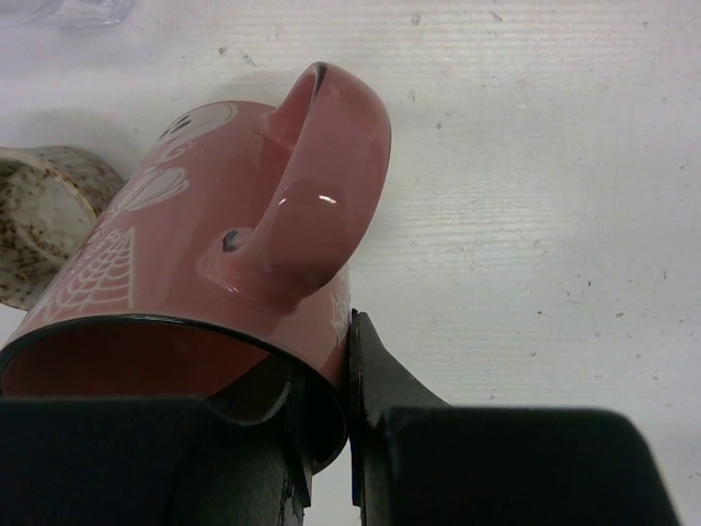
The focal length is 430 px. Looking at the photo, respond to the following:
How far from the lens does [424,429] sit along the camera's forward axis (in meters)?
0.032

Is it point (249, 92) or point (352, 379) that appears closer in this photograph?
point (352, 379)

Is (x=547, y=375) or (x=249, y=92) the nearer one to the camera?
(x=249, y=92)

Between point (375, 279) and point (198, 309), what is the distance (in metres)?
0.149

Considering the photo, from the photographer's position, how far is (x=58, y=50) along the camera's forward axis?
18.7cm

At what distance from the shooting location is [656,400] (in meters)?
0.256

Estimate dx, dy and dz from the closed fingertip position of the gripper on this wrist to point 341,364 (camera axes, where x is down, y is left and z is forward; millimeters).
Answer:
(0, -4, -43)

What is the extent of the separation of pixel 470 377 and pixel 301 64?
191 mm

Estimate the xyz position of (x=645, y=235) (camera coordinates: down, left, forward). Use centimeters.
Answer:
(-1.6, -14.8, 21.7)

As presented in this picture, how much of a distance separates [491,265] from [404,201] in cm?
5.8

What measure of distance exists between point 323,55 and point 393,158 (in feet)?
0.181

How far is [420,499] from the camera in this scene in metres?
0.029

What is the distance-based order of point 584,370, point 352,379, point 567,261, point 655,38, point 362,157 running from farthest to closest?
point 584,370 → point 567,261 → point 655,38 → point 352,379 → point 362,157

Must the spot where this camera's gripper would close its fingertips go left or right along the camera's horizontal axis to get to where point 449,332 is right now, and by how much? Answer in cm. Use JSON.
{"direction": "right", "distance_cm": 6.0}

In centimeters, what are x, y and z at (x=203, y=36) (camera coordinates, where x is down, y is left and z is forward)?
(-10.0, 6.7, 18.5)

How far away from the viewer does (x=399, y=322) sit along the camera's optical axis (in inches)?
9.35

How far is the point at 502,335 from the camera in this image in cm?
24.0

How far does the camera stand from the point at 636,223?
215 mm

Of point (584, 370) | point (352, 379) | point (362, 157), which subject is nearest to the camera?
point (362, 157)

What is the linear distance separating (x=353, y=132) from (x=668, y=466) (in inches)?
12.67

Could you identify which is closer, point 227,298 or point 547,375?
point 227,298

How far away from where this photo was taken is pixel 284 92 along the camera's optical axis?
0.635 feet

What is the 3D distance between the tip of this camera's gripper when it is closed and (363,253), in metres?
0.081

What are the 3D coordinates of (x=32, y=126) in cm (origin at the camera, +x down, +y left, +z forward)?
(-6.6, 15.4, 20.0)

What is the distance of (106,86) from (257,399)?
18.3 centimetres

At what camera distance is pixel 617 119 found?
7.73 inches

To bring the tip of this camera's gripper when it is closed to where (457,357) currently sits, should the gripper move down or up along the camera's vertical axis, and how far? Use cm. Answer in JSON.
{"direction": "down", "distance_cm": 2.8}
